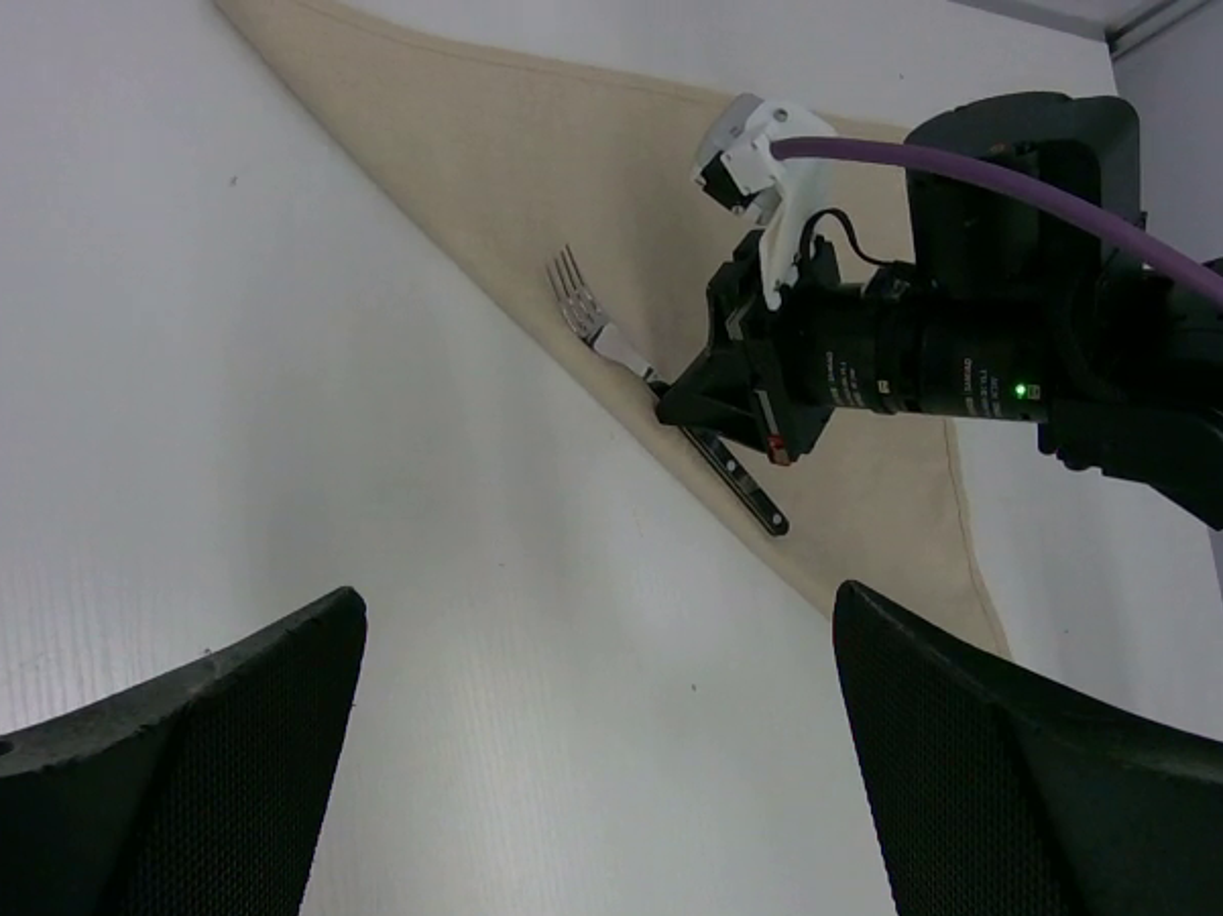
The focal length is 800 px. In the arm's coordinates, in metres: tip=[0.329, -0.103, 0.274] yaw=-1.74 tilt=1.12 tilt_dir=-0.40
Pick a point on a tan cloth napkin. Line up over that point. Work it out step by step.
Tan cloth napkin: pixel (513, 153)
Going straight down, the gripper lands at: (365, 624)
Error right in the picture: about 0.066 m
Error up in the picture: about 0.264 m
Picture right, in the arm's axes = (cos(yaw), sin(yaw)) = (cos(-1.74), sin(-1.74)) = (-0.168, -0.986)
Picture up, in the arm's axes = (-sin(yaw), cos(yaw)) = (0.986, -0.168)
Move = error right * picture right + error up * picture up = 0.066 * (-0.168, -0.986) + 0.264 * (0.986, -0.168) = (0.249, -0.109) m
Goal = tip + move = (0.329, -0.103) + (0.249, -0.109) = (0.578, -0.212) m
Length of the move = sqrt(0.249^2 + (-0.109)^2) = 0.272 m
Already lined up (within 0.02 m)? 0.272 >= 0.02, so no
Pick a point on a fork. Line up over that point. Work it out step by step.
Fork: pixel (585, 314)
Going straight down, the gripper lands at: (365, 624)
Error right in the picture: about 0.111 m
Error up in the picture: about 0.175 m
Picture right, in the arm's axes = (cos(yaw), sin(yaw)) = (cos(-1.74), sin(-1.74)) = (-0.168, -0.986)
Picture up, in the arm's axes = (-sin(yaw), cos(yaw)) = (0.986, -0.168)
Move = error right * picture right + error up * picture up = 0.111 * (-0.168, -0.986) + 0.175 * (0.986, -0.168) = (0.154, -0.139) m
Goal = tip + move = (0.329, -0.103) + (0.154, -0.139) = (0.483, -0.242) m
Length of the move = sqrt(0.154^2 + (-0.139)^2) = 0.207 m
Already lined up (within 0.02 m)? 0.207 >= 0.02, so no
